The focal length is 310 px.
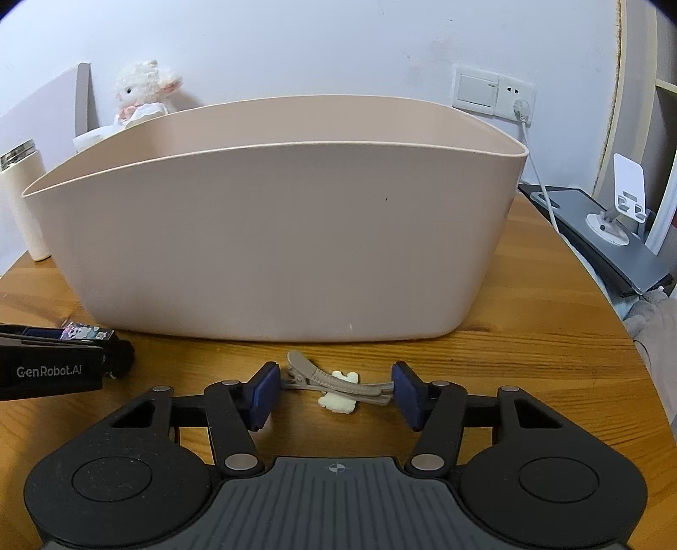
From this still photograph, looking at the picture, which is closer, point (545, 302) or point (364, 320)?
point (364, 320)

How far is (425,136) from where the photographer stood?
10.03 inches

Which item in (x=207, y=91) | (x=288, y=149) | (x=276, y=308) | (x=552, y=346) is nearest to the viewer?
(x=288, y=149)

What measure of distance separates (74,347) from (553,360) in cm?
28.0

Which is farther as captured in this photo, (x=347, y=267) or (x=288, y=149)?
(x=347, y=267)

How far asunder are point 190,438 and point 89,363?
0.211 ft

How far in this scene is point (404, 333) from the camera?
174 millimetres

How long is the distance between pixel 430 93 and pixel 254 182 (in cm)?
54.6

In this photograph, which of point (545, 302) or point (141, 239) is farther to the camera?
point (545, 302)

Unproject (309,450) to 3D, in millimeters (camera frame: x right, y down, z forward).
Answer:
(-13, 74, 141)

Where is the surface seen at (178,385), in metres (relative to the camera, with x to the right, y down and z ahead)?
(-0.093, 0.052, 0.165)

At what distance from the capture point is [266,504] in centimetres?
4.6

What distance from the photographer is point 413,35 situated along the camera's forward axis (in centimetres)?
40.9

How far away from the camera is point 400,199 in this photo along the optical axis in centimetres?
11.3

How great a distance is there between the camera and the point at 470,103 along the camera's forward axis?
0.479m

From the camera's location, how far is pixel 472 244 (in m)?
0.132

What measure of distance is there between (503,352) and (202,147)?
0.325 metres

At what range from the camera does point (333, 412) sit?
156mm

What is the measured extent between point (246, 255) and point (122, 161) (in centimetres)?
21.8

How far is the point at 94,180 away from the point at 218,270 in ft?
0.242

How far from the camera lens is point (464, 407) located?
0.080 metres

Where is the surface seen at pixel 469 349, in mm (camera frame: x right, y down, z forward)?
(84, 33, 186)

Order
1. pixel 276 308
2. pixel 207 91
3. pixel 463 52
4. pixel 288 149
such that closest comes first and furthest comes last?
pixel 288 149, pixel 276 308, pixel 463 52, pixel 207 91
